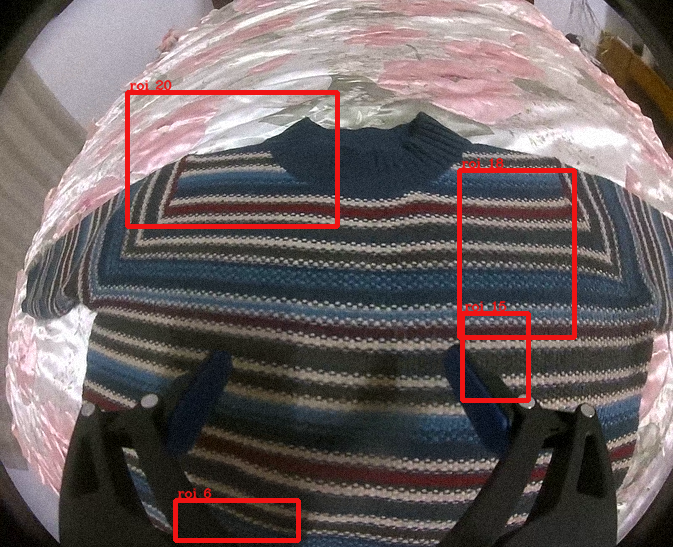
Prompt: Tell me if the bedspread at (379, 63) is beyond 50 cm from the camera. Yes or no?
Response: no

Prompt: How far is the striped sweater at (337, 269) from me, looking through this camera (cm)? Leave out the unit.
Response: 17.9

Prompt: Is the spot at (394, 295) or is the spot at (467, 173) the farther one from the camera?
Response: spot at (467, 173)

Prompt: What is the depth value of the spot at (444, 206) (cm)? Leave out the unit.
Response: 18.6

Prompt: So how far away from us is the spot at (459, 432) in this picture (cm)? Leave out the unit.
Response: 12.2

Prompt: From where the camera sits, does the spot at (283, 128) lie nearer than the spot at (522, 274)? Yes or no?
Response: no

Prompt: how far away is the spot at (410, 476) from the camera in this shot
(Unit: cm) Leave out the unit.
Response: 11.6

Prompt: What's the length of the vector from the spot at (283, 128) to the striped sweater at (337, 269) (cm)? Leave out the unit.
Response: 18.1

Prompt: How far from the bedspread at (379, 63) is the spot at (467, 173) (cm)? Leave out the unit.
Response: 26.6

